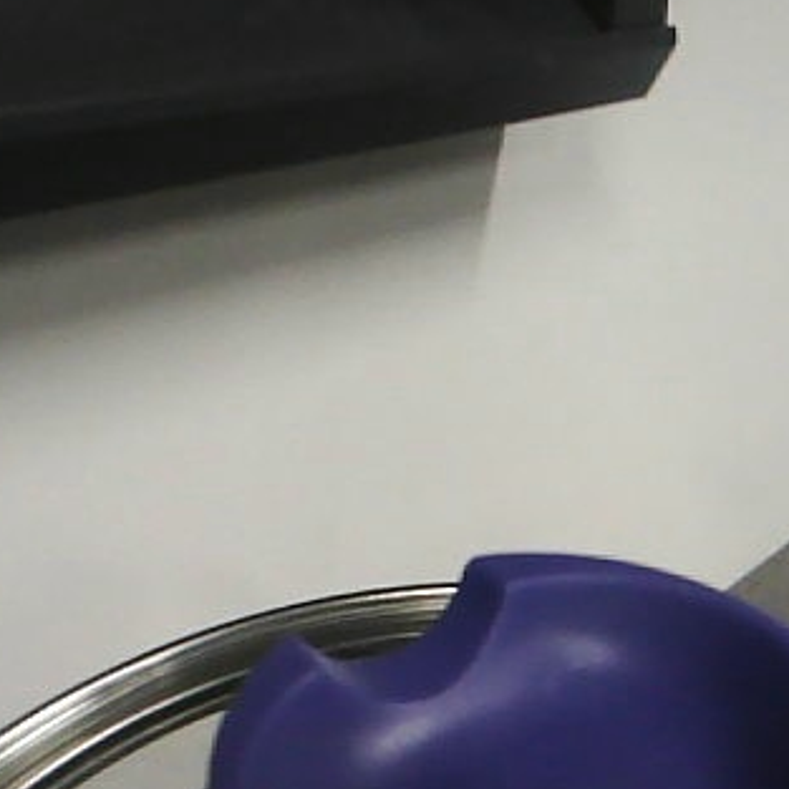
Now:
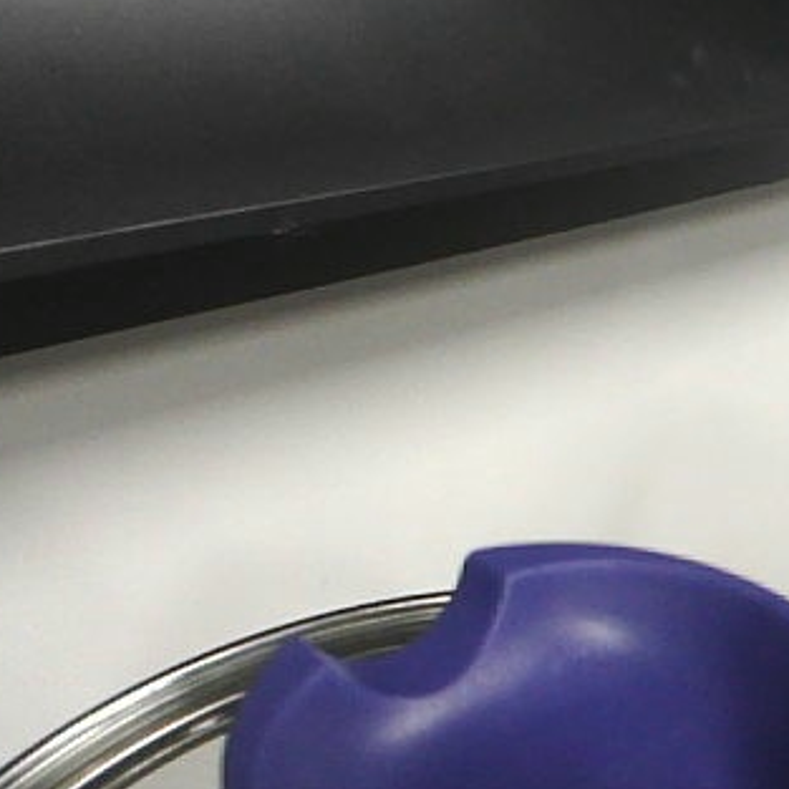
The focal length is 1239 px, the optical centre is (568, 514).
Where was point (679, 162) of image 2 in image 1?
[256, 117]
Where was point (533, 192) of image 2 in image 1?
[41, 151]
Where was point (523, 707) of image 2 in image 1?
moved
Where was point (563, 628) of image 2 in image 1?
moved
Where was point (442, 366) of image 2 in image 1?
[7, 369]
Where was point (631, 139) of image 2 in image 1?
[186, 88]
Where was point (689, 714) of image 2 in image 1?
moved
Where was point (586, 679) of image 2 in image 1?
moved
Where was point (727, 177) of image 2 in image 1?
[332, 137]
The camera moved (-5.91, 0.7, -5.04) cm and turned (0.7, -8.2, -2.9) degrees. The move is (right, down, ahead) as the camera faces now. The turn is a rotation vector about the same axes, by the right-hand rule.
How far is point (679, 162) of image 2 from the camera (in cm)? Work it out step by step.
In image 1: (256, 117)
Lens distortion: small
With the camera's turn undone = (256, 117) rotated by (-0.7, 8.2, 2.9) degrees = (459, 132)
Disparity in x = 459 − 679 = -220 px
Pixels from centre = 459 − 568 = -109 px
Depth = (focal length × move right − pixels from centre × move ahead) ÷ disparity = (1239 × (-5.91) − (-109) × (-5.04)) ÷ (-220) = (-7322.49 − 549.36) ÷ (-220) = -7871.85 ÷ (-220) = 35.8 cm
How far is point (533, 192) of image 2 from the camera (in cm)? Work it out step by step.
In image 1: (41, 151)
Lens distortion: small
With the camera's turn undone = (41, 151) rotated by (-0.7, 8.2, 2.9) degrees = (258, 164)
Disparity in x = 258 − 533 = -275 px
Pixels from centre = 258 − 568 = -310 px
Depth = (focal length × move right − pixels from centre × move ahead) ÷ disparity = (1239 × (-5.91) − (-310) × (-5.04)) ÷ (-275) = (-7322.49 − 1562.4) ÷ (-275) = -8884.89 ÷ (-275) = 32.3 cm
